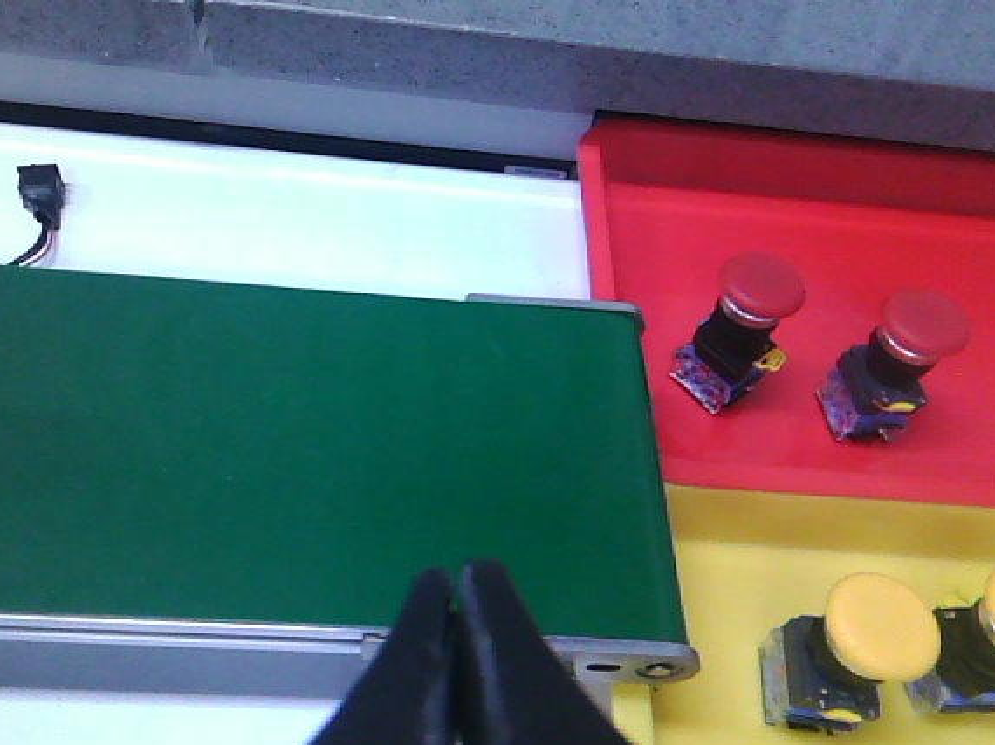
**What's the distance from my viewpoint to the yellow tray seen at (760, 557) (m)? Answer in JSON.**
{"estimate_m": 0.385}

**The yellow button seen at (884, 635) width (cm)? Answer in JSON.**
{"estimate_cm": 3.5}

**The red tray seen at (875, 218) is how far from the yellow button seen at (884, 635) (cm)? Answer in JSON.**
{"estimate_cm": 33.0}

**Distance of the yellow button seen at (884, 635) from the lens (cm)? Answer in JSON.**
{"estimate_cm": 28.6}

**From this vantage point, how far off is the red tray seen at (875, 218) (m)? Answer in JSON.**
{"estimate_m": 0.531}

